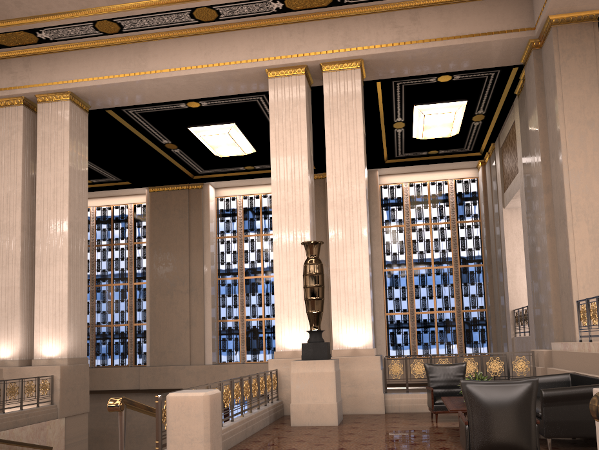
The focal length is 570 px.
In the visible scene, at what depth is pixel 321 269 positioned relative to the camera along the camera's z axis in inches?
346

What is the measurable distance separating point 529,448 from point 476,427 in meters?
0.46

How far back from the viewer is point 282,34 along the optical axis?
433 inches

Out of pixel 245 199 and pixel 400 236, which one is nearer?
pixel 400 236

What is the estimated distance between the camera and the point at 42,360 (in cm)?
1075

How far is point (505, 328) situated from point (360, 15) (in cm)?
850

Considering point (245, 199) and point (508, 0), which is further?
point (245, 199)

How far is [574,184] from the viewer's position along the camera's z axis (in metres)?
8.97

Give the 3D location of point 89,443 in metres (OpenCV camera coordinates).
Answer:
(-6.64, 6.88, 17.48)

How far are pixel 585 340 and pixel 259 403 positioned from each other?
16.6ft

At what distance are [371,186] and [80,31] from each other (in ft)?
29.5

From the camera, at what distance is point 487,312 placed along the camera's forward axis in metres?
16.4

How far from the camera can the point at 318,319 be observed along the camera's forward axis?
864cm

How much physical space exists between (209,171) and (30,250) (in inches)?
269

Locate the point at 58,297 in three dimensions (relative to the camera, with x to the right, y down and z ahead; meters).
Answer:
(-4.64, 1.41, 10.96)

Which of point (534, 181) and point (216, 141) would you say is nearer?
point (534, 181)

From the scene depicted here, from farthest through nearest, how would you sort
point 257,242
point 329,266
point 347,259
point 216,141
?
point 257,242
point 329,266
point 216,141
point 347,259

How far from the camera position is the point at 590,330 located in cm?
783

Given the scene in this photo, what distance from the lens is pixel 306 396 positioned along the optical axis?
8.17 metres

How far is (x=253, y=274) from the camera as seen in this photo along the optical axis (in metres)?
18.0

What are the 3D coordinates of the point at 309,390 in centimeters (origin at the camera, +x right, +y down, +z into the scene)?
(14, 243, 818)

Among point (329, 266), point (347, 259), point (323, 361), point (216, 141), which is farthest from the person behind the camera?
point (329, 266)

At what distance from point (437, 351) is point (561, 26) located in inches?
386
